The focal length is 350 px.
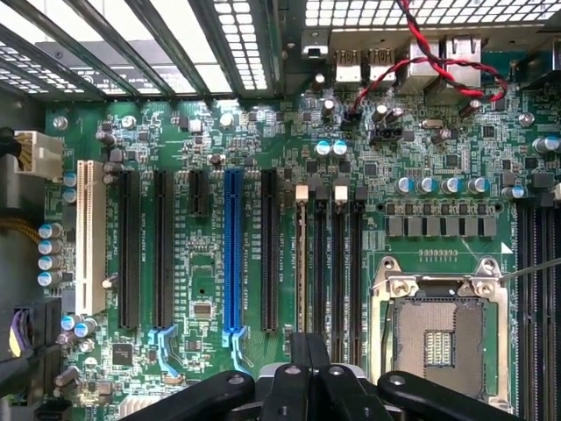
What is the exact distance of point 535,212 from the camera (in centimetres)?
19.1

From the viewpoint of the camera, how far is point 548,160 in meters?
0.19

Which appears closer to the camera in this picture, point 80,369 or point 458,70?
point 458,70

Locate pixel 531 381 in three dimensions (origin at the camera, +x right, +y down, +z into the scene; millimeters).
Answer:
(141, 93, 191)

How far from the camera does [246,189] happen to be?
20.1cm

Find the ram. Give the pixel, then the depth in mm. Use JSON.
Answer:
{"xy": [302, 264], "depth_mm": 194}

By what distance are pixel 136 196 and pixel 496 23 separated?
0.20 metres

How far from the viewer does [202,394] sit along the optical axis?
0.278 feet

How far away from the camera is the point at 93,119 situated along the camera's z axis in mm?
204

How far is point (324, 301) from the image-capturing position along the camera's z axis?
196 mm

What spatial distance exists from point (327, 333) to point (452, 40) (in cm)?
16.6

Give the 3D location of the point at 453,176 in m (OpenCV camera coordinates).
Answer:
(0.099, -0.022, 0.196)

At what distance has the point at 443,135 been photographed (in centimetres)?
18.4

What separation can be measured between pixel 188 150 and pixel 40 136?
3.07 inches

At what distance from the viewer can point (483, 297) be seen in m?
0.19

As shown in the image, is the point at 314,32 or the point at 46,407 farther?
the point at 46,407

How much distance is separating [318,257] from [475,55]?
0.13 meters
